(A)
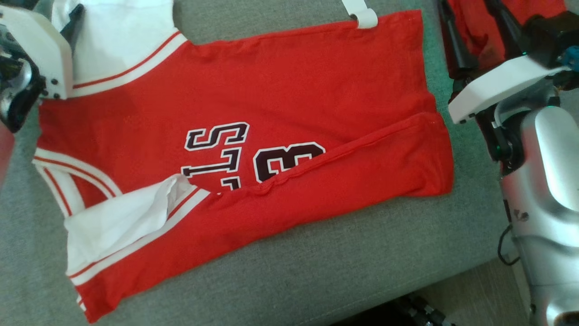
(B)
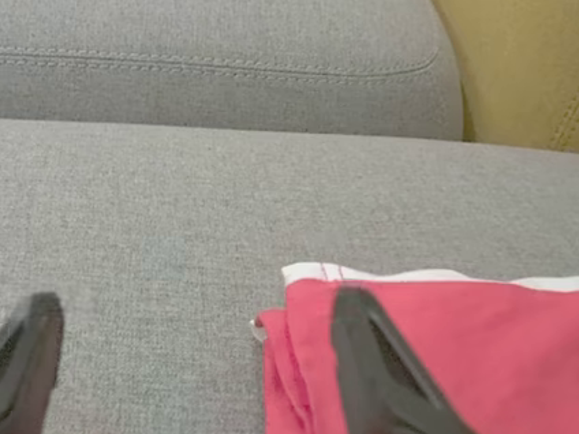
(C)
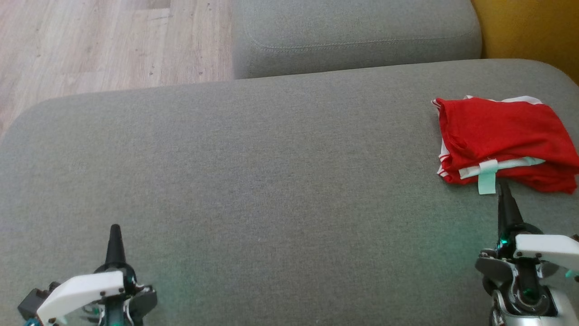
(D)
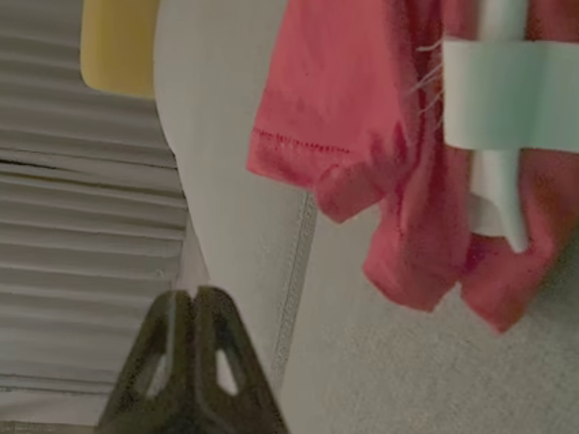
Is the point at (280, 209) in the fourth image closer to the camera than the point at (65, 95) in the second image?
No.

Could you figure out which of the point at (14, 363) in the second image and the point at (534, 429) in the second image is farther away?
The point at (534, 429) in the second image.

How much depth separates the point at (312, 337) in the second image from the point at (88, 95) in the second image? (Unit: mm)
249 millimeters.

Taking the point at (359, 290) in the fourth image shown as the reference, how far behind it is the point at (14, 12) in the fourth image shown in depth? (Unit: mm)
3086 millimeters.

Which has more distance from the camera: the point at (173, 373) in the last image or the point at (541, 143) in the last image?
The point at (541, 143) in the last image.

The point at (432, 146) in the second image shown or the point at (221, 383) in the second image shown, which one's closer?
The point at (221, 383) in the second image shown.

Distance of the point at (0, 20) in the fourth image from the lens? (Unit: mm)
3397 millimeters.

